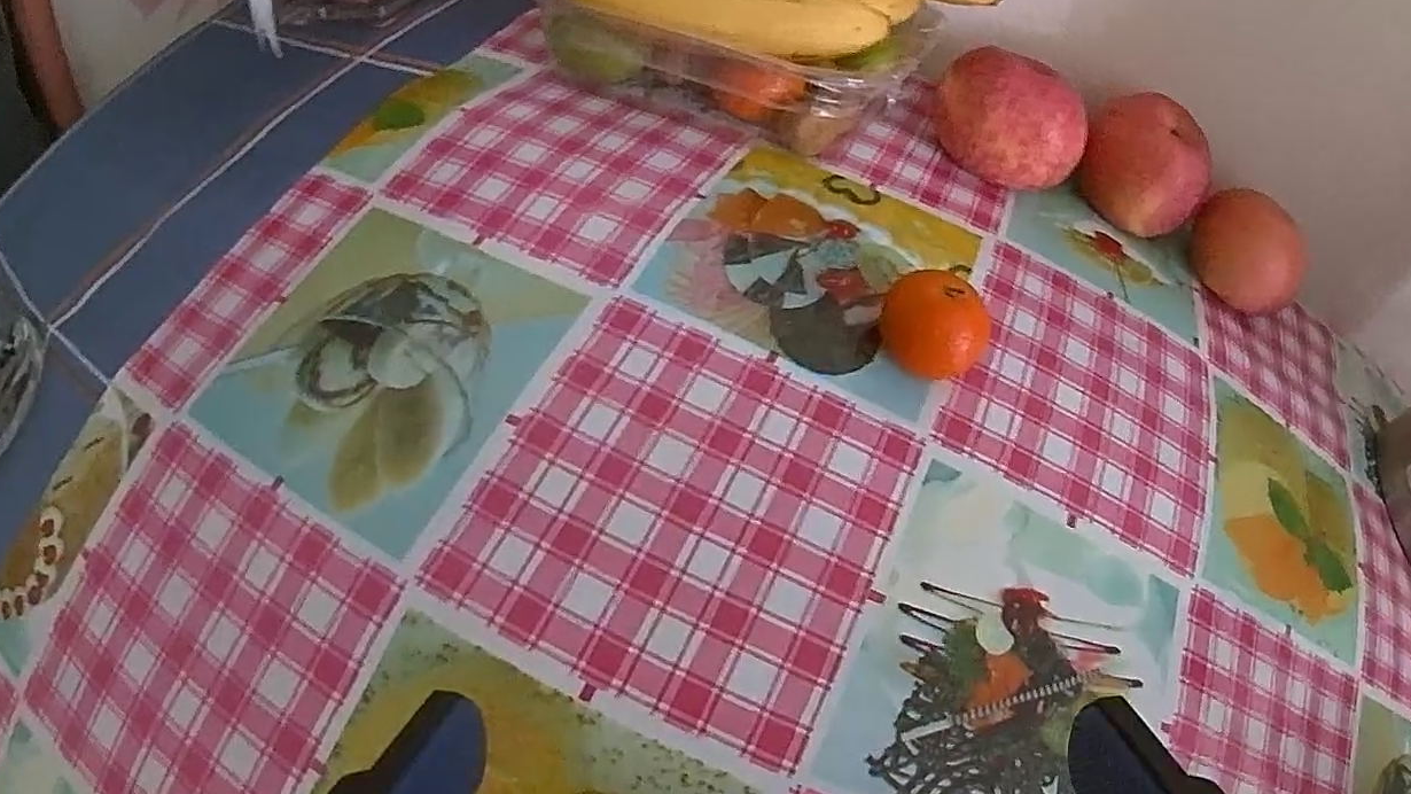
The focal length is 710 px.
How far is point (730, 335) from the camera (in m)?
0.240
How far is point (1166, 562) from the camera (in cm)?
23.5
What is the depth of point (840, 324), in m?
0.251
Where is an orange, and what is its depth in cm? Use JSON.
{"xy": [933, 322], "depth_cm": 22.4}
